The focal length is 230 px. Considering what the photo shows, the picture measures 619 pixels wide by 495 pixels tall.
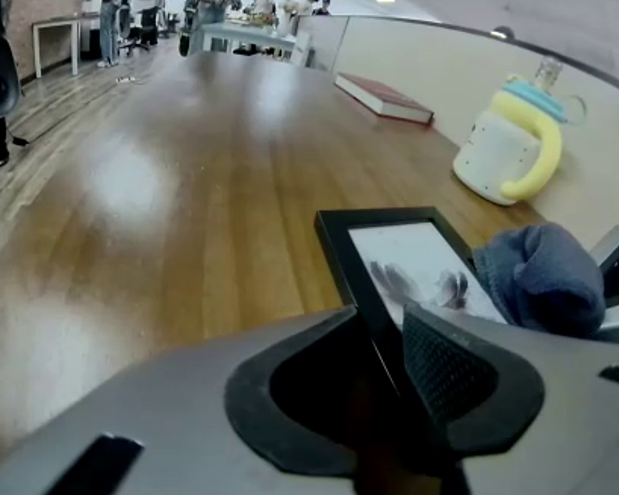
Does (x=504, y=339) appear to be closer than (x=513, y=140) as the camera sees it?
Yes

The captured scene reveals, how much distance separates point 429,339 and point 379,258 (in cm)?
6.4

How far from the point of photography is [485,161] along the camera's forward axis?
0.223m

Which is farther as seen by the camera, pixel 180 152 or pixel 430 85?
pixel 430 85

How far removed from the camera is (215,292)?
123 millimetres

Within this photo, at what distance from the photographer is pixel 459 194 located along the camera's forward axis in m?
0.241

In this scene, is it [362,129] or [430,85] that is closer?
[362,129]

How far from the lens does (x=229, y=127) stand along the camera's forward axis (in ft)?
0.777

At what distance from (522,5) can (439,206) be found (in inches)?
222.67

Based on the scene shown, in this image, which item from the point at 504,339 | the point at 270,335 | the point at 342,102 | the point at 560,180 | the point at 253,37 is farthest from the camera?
the point at 253,37

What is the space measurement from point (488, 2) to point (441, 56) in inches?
197.77

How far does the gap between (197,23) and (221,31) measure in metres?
0.831

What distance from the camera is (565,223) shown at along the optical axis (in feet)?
0.722

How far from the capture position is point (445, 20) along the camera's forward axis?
2504 millimetres

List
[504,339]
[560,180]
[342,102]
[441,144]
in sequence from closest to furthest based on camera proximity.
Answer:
1. [504,339]
2. [560,180]
3. [441,144]
4. [342,102]

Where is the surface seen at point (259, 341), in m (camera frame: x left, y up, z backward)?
(0.018, -0.033, -0.084)

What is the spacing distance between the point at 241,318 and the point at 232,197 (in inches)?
3.55

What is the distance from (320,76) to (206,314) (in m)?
0.699

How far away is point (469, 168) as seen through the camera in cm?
24.7

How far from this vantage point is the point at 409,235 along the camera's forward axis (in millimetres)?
159

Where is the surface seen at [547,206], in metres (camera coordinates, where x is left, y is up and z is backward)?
(-0.390, 0.049, -0.246)

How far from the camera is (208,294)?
0.398 ft

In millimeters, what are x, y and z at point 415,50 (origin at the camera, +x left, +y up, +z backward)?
(-277, 567, -452)
